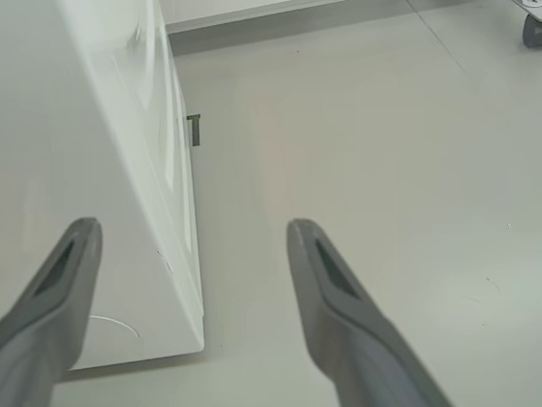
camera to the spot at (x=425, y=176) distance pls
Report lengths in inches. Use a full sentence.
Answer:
In this image, the depth of the spot at (x=425, y=176) is roughly 24.3in.
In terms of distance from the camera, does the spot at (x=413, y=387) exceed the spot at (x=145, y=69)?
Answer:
no
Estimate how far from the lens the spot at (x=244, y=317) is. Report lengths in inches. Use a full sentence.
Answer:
The depth of the spot at (x=244, y=317) is 19.4in.
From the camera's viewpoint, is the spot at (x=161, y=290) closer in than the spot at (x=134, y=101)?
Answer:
no
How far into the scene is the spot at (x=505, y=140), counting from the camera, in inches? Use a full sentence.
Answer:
Judging by eye, the spot at (x=505, y=140) is 25.6in from the camera.
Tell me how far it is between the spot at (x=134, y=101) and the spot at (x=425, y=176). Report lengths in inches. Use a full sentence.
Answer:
The vector from the spot at (x=134, y=101) to the spot at (x=425, y=176) has a length of 16.5in.
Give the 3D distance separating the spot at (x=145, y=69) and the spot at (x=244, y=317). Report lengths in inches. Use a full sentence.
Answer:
The vector from the spot at (x=145, y=69) to the spot at (x=244, y=317) has a length of 10.4in.
